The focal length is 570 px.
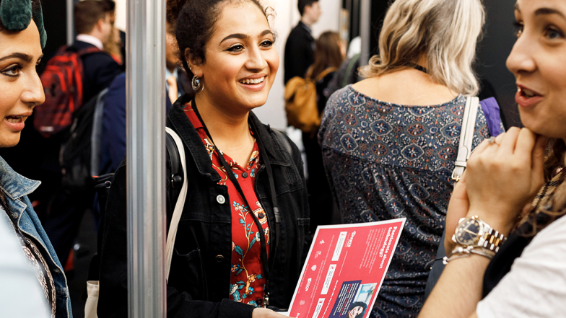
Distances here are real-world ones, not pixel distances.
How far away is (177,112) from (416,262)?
0.92 m

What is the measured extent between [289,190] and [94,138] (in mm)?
2070

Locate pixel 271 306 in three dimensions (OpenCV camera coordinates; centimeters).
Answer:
(-3, 41, 157)

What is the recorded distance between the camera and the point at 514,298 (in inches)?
33.1

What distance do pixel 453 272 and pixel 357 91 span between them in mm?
1169

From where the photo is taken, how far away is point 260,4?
6.12ft

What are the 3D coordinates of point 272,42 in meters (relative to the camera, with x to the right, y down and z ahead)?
(-0.03, -0.37, 1.82)

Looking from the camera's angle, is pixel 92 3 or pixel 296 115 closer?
pixel 92 3

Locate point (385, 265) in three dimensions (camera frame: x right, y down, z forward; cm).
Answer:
(23, 24, 132)

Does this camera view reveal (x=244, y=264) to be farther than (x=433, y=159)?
No

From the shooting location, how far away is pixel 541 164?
1086 mm

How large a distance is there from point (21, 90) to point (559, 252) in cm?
106

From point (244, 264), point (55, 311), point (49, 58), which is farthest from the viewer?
point (49, 58)

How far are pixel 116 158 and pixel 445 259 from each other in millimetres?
2549

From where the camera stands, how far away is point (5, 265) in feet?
1.37

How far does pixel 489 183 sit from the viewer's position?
3.57 ft

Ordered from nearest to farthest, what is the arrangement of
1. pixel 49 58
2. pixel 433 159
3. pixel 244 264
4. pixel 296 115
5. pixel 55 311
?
1. pixel 55 311
2. pixel 244 264
3. pixel 433 159
4. pixel 49 58
5. pixel 296 115

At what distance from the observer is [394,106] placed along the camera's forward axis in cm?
201

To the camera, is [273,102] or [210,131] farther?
[273,102]

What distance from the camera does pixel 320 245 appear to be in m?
1.34

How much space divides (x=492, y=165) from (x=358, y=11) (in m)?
11.1

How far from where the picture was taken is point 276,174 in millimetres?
1751

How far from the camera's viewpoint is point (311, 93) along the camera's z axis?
5.31m
